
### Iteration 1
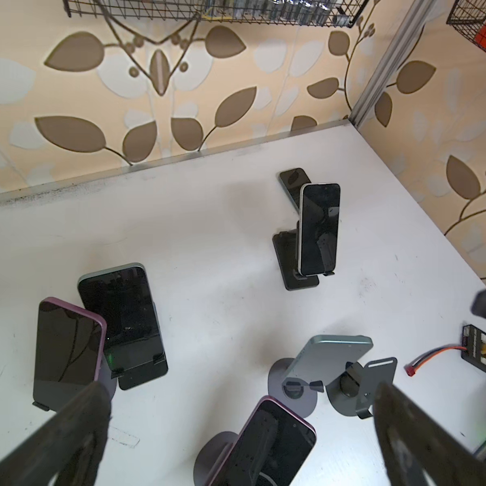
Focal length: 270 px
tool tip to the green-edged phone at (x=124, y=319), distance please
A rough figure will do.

About 28 centimetres.

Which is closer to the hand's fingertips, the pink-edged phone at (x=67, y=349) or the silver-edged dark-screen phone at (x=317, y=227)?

The pink-edged phone.


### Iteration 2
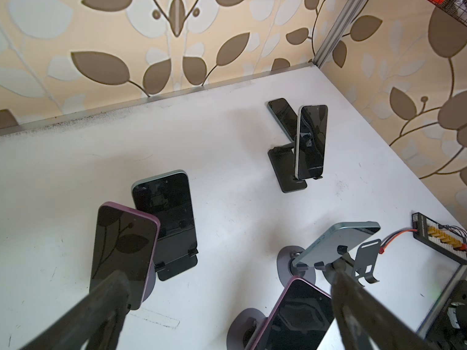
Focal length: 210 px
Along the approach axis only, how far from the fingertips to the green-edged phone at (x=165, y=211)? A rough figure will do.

About 16 centimetres.

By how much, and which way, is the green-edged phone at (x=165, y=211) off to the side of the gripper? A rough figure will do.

9 centimetres to the left.


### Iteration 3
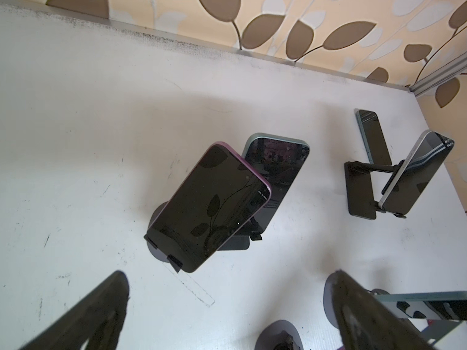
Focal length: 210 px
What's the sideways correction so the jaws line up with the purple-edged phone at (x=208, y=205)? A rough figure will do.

2 centimetres to the left.

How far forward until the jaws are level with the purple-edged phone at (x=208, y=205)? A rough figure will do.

About 10 centimetres.

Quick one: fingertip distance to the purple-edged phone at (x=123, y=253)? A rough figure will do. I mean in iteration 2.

About 21 centimetres.

